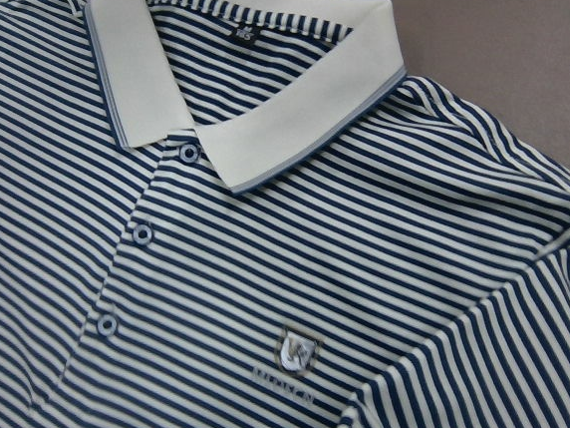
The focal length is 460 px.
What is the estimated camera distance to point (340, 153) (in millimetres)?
240

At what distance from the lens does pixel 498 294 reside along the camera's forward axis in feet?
0.649

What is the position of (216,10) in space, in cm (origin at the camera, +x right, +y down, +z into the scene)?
(-3.9, -11.6, 26.5)

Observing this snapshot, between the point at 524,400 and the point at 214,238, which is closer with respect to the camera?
the point at 524,400

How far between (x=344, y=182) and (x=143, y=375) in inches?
5.55

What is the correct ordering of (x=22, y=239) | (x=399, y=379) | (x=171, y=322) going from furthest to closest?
(x=22, y=239), (x=171, y=322), (x=399, y=379)

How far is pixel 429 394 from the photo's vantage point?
0.184m

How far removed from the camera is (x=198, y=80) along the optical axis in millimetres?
267

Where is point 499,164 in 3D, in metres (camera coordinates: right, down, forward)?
(0.106, -0.025, 0.224)

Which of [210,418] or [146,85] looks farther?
[146,85]

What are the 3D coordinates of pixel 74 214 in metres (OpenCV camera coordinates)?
(-0.117, 0.001, 0.259)

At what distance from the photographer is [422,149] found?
232 millimetres

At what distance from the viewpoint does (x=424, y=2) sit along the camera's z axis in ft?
0.836

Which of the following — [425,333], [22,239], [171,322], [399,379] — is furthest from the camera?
[22,239]

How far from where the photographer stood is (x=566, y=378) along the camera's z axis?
187mm

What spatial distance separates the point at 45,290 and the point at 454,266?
0.698 feet

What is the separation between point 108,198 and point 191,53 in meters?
0.095

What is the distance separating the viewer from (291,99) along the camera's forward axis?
0.249 m

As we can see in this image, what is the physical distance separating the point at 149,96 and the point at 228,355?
0.149 meters

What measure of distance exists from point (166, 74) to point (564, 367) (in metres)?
0.244

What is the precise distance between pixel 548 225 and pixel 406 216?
0.215ft

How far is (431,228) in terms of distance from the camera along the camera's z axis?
0.741ft

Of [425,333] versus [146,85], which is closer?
[425,333]
